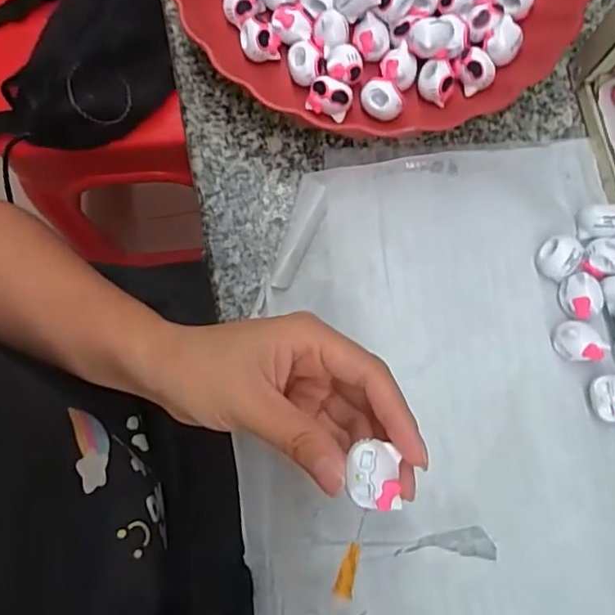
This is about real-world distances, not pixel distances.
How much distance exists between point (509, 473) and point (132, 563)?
0.197 meters

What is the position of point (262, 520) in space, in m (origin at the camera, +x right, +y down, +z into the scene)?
(-0.024, 0.115, 0.292)

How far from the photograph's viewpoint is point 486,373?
0.296 metres

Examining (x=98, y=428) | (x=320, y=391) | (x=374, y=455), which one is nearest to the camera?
(x=374, y=455)

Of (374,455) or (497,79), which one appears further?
(497,79)

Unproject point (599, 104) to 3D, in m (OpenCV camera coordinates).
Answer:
(0.174, -0.121, 0.309)

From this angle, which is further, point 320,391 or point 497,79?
point 497,79

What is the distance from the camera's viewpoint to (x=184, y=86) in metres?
0.337

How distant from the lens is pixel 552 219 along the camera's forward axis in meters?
0.309

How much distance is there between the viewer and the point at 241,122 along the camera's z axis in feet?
1.089

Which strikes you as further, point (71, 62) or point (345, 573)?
point (71, 62)

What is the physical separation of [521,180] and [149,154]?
0.460 m

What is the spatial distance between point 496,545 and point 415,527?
1.69 inches

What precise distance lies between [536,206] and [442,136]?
72 millimetres

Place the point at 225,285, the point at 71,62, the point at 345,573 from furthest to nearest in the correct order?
1. the point at 71,62
2. the point at 225,285
3. the point at 345,573

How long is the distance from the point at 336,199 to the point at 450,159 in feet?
0.236

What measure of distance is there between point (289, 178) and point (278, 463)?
16.6 cm

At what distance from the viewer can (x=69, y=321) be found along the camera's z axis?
267 millimetres

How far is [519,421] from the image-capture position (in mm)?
292

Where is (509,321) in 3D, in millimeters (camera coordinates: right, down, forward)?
(116, 8, 302)

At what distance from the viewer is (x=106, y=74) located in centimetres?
58.6

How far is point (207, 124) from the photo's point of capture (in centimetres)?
33.2

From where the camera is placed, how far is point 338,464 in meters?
0.205
